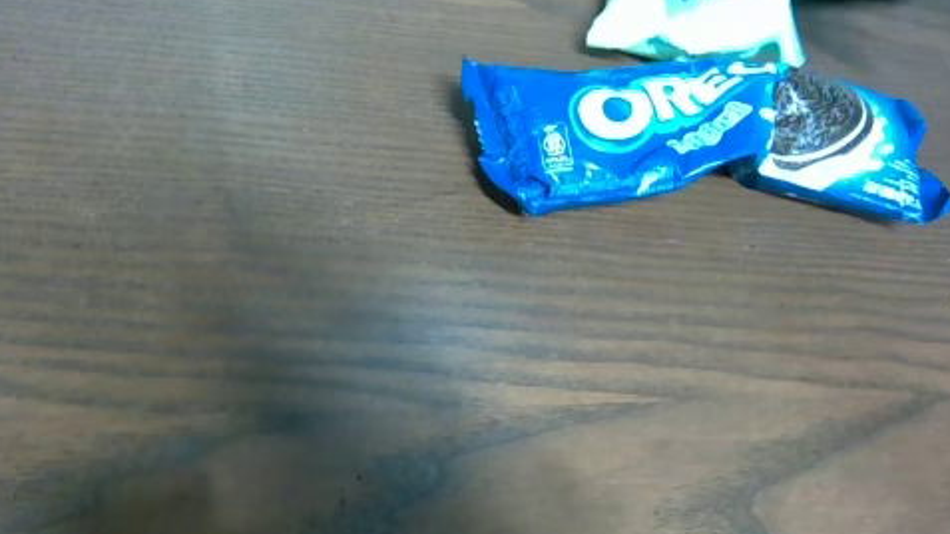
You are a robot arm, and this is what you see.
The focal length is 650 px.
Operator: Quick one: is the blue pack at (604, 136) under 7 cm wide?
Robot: Yes.
